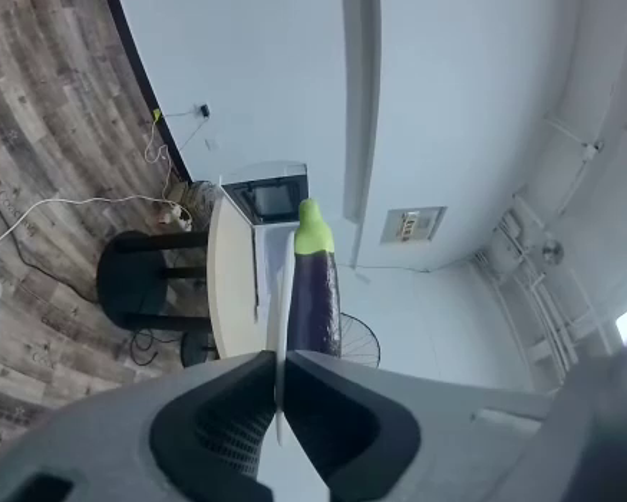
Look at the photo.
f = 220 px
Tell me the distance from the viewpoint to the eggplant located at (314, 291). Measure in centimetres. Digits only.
13.5
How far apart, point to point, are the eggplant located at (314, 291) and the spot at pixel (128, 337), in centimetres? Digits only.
129.6
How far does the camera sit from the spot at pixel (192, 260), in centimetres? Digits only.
149.8
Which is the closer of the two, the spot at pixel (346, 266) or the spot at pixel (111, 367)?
spot at pixel (111, 367)
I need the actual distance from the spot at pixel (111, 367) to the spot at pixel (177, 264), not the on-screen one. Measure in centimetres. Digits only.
80.7
